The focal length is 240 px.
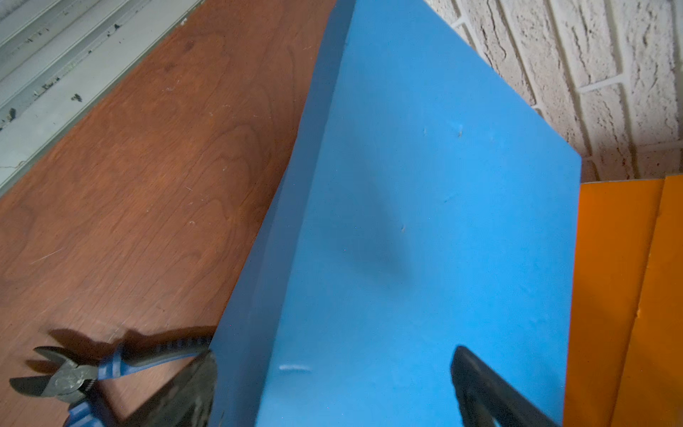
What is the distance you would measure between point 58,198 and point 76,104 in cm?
6.9

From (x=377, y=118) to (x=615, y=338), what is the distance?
32.0 centimetres

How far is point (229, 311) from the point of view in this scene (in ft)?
0.74

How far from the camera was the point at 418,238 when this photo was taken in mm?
133

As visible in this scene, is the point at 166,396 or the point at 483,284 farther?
the point at 483,284

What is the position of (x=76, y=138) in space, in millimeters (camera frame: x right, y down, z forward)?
(-198, -57, 181)

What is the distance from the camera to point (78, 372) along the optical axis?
176 millimetres

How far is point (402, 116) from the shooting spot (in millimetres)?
130

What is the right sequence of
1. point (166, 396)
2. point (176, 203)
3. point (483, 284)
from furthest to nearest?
point (176, 203)
point (483, 284)
point (166, 396)

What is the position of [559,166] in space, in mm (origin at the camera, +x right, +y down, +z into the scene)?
(176, -38, 189)

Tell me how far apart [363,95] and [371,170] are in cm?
3.5

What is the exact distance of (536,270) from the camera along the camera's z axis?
0.574ft

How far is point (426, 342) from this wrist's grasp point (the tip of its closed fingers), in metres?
0.07

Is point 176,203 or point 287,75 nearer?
point 176,203

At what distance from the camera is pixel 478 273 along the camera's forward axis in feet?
0.49

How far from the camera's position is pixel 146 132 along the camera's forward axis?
0.659 feet

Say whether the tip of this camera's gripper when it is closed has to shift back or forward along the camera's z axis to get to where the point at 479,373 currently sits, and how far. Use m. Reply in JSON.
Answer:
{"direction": "back", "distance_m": 0.018}

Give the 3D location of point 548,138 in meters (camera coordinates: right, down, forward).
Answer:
(0.163, -0.057, 0.184)

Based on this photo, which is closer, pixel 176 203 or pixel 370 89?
pixel 370 89

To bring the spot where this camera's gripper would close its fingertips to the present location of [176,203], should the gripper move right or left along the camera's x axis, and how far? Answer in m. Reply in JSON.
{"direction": "left", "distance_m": 0.142}

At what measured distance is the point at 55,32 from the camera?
7.61 inches

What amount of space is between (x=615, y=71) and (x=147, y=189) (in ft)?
1.91

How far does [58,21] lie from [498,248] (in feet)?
1.23

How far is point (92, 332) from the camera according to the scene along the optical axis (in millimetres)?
189

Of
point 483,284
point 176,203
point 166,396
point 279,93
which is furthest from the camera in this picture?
point 279,93

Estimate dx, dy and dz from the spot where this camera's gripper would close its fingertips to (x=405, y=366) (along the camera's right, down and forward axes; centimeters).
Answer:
(3.7, 2.5, 3.5)

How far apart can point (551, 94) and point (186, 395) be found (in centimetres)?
55.9
